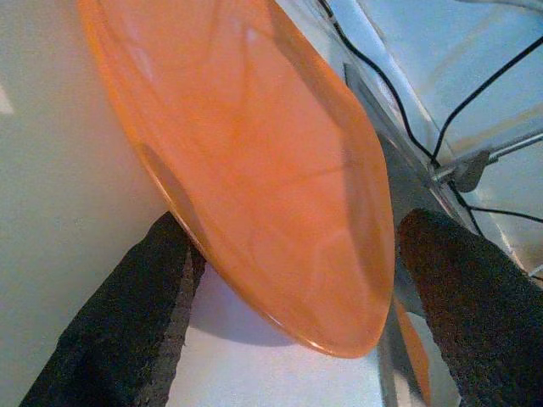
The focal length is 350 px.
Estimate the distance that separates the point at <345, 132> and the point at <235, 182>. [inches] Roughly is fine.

About 5 in, straight-line.

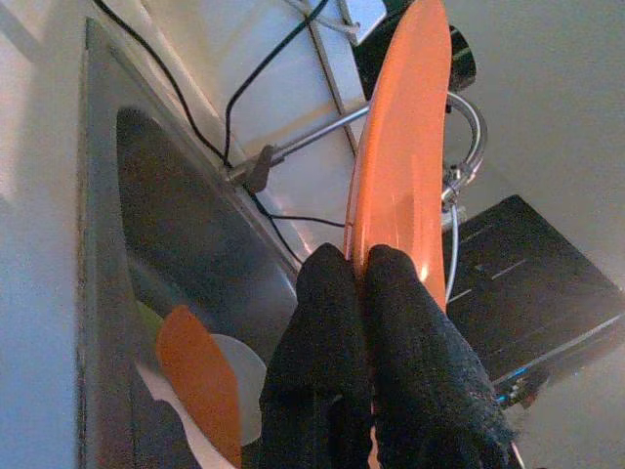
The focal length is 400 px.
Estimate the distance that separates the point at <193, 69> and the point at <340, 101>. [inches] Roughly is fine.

About 8 in, straight-line.

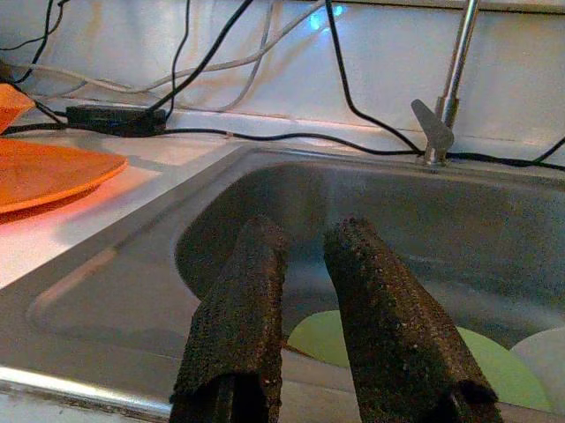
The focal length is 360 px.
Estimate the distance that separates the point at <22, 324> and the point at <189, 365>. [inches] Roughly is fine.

About 4 in, straight-line.

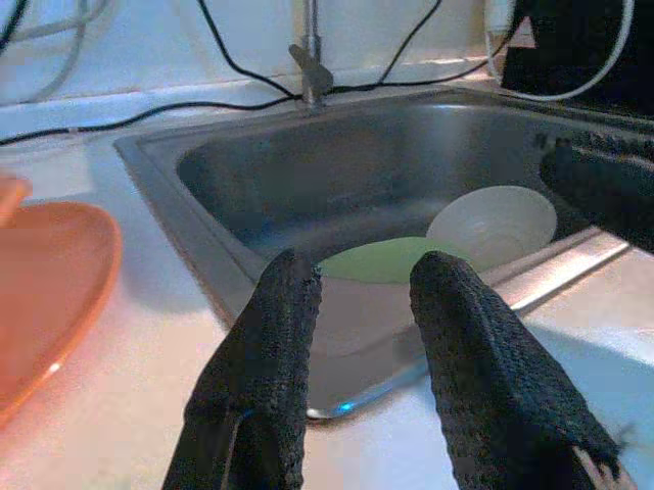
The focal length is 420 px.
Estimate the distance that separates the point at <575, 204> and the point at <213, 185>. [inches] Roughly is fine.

About 15 in, straight-line.

